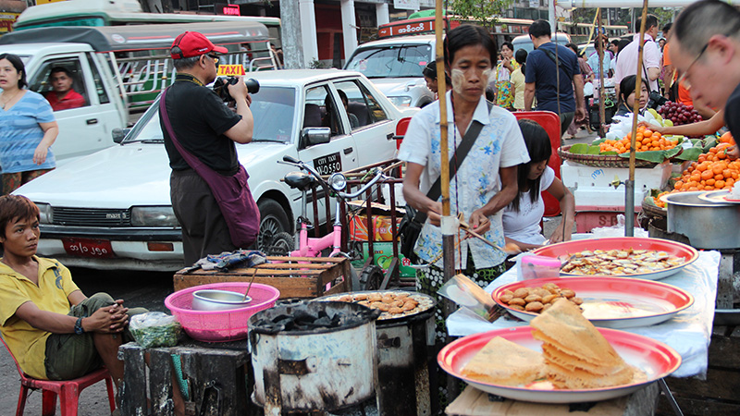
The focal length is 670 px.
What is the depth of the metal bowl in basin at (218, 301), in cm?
289.6
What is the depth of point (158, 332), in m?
2.805
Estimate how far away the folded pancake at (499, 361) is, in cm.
187.2
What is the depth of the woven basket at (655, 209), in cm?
423.4
